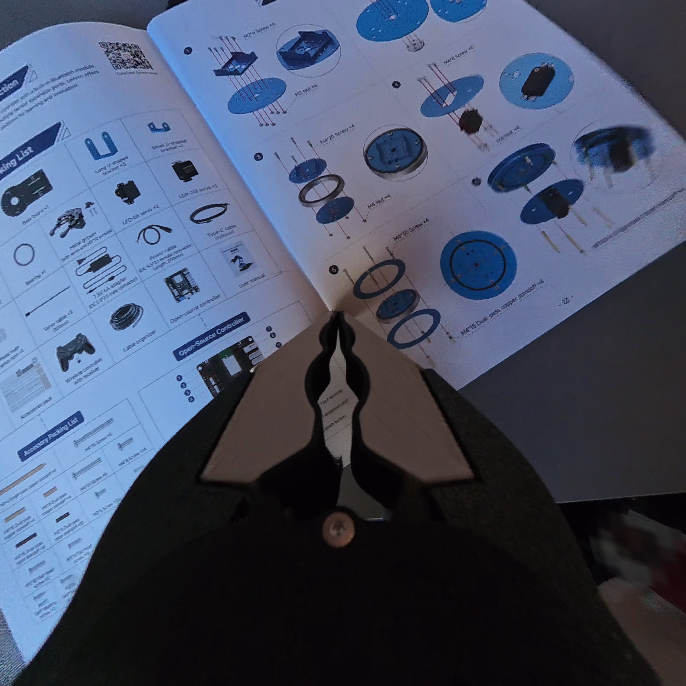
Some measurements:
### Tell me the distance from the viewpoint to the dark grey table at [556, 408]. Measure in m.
I'd estimate 0.15 metres.

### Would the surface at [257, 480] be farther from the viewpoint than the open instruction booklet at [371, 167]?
no

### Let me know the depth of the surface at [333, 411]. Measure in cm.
I'd say 15 centimetres.

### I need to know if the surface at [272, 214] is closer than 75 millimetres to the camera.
no

